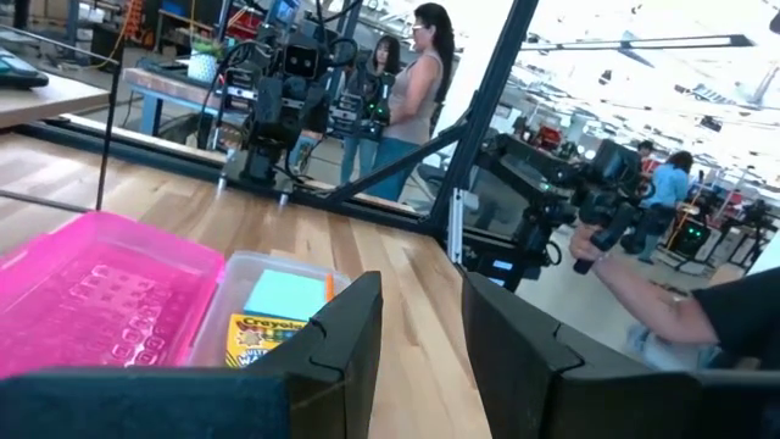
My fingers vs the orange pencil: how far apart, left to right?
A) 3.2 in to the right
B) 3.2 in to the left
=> B
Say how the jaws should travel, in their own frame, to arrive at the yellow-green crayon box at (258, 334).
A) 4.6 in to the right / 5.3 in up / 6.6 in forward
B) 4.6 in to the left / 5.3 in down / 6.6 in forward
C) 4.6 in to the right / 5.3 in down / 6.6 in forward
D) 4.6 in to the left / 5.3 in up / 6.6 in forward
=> B
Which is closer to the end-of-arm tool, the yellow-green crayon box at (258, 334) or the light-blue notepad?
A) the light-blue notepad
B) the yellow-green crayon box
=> B
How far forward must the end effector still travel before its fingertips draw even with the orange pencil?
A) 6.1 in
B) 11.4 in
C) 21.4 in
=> B
